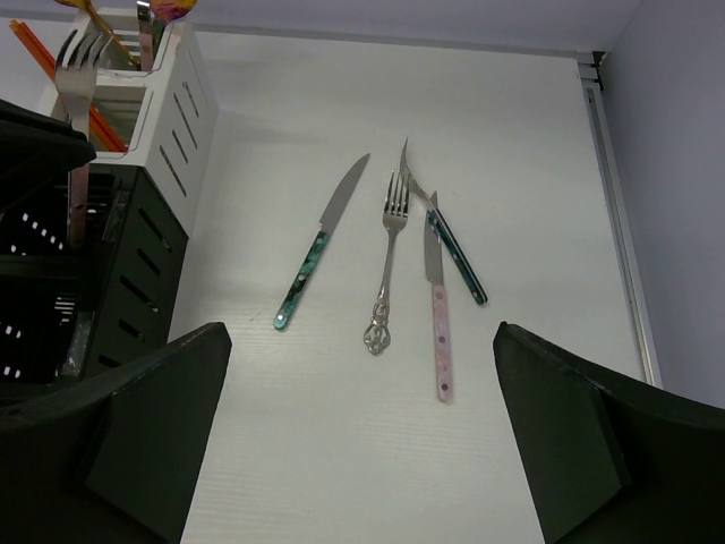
Looking through the camera, the point at (104, 422) is about 3.1 inches away.
The point at (428, 399) lies at a distance from the point at (699, 26) of about 18.6 inches.
In the depth comparison of the point at (699, 26) and the point at (248, 36), the closer one is the point at (699, 26).
The actual distance between the point at (104, 422) and the point at (616, 336) is close to 18.9 inches.
